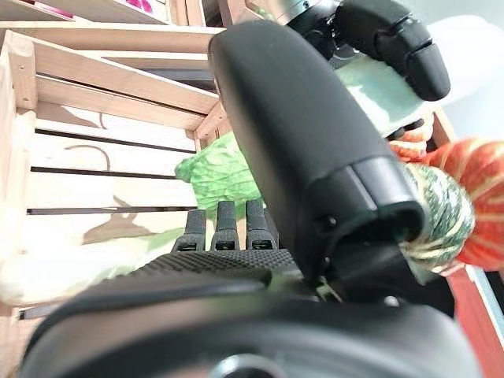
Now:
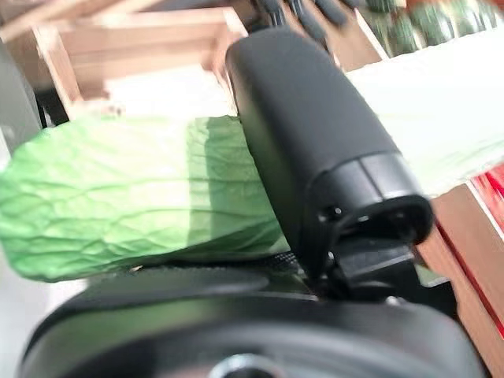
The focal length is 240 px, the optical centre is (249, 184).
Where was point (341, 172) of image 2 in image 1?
moved
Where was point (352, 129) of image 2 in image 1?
moved
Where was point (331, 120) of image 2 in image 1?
moved
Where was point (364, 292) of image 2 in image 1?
on the gripper
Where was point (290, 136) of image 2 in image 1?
moved
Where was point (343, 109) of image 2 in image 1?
moved
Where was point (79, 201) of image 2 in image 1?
out of view
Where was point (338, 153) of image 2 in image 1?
moved
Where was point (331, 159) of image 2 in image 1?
moved
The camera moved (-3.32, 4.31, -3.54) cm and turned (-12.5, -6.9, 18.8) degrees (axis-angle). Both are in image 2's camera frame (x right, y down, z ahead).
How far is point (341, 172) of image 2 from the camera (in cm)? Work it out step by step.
Match in image 1: it moved, so can't triangulate
Depth ≈ 5.3 cm
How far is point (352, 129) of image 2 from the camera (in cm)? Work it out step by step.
Match in image 1: it moved, so can't triangulate
Depth ≈ 5.7 cm
